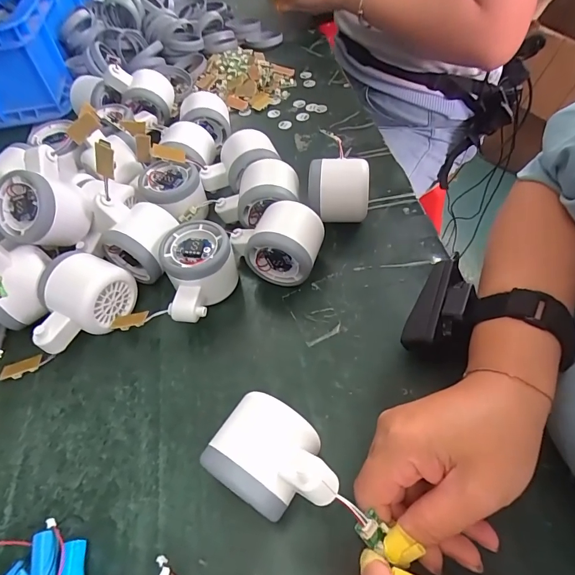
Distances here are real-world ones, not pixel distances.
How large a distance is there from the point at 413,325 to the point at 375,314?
4.6 centimetres

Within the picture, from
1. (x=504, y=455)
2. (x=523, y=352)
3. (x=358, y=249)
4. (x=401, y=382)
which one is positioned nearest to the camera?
(x=504, y=455)

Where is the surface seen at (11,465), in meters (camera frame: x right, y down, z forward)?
(-0.198, 0.128, 0.280)

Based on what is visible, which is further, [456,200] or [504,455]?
[456,200]

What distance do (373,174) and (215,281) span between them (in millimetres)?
223

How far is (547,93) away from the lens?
1146 millimetres

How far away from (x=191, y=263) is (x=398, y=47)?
0.52 meters

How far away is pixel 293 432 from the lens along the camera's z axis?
0.759 ft

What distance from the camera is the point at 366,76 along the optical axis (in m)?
0.69

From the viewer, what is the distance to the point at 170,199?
0.37 meters

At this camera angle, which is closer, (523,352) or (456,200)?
(523,352)

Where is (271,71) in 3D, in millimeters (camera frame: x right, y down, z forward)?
(-23, -310, 560)

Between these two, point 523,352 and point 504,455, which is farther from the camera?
point 523,352

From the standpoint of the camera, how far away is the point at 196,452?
0.909ft

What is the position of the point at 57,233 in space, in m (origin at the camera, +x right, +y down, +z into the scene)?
(-0.201, -0.047, 0.340)

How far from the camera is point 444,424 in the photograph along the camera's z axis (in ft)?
0.69

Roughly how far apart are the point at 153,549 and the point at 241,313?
178mm

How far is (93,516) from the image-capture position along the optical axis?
0.26 metres

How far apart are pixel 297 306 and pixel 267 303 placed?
1.08 inches

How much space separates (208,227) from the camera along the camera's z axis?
1.100ft

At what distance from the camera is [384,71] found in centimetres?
66.4

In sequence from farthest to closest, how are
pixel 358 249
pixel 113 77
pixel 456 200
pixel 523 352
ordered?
pixel 456 200 > pixel 113 77 > pixel 358 249 > pixel 523 352

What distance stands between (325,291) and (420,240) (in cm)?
10.8
